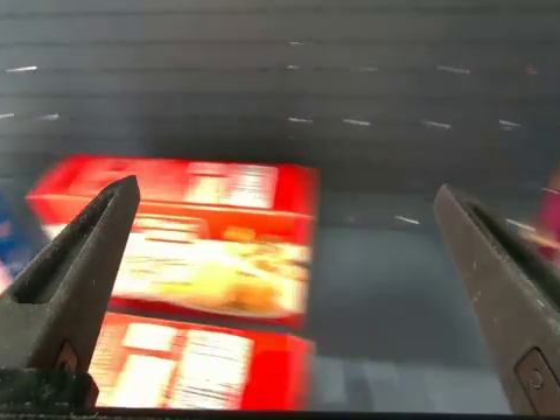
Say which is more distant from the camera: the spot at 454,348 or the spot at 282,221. The spot at 454,348.
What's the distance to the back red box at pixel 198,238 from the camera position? About 29.1 cm.
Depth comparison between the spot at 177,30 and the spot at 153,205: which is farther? The spot at 177,30.
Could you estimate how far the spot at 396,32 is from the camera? About 31.8 cm.
